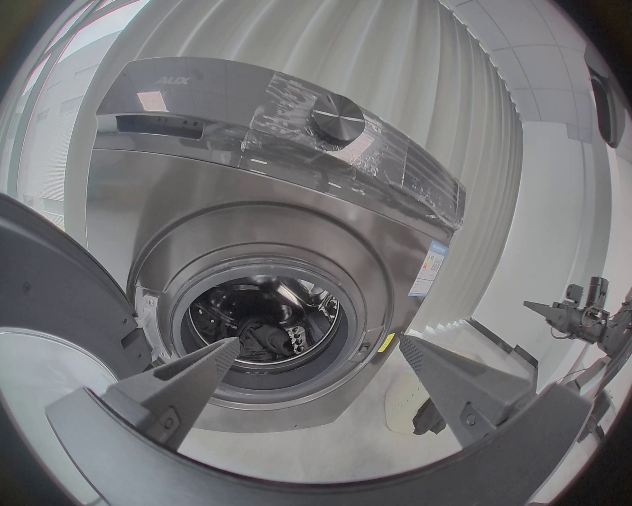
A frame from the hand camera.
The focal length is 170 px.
> Depth check: is the spot at pixel (165, 332) in front of the spot at pixel (290, 291) from the camera's point of view?
Yes.
> distance camera the spot at pixel (235, 295)
Tell me briefly.
Somewhere near 0.541 meters.
> Need to know the nearer one: the spot at pixel (391, 400) or the spot at pixel (259, 270). Answer in a sentence.
The spot at pixel (259, 270) is nearer.
> Looking at this photo, what's the depth of the spot at pixel (263, 241)? Answer in a sentence.
It's 0.194 meters away.
> Along the viewing direction, how far away is the spot at pixel (297, 272)? Answer in a sentence.
The depth is 0.213 meters.
> need distance the spot at pixel (263, 241) to the spot at pixel (259, 270)
Tell me briefly.
Roughly 0.035 meters.
